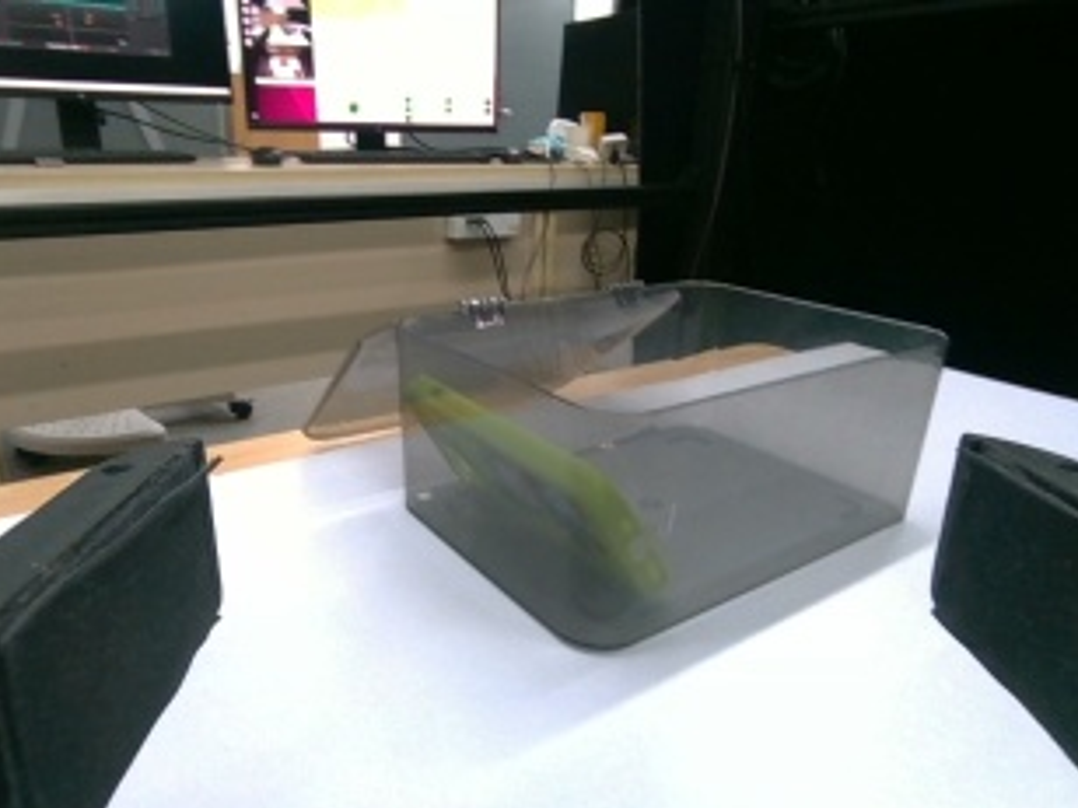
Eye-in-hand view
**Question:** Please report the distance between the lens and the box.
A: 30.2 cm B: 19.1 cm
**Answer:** A: 30.2 cm

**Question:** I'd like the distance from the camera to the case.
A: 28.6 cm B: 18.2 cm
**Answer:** A: 28.6 cm

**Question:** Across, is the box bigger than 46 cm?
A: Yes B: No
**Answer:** B: No

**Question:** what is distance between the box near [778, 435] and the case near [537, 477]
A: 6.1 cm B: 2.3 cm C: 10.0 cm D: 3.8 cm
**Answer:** C: 10.0 cm

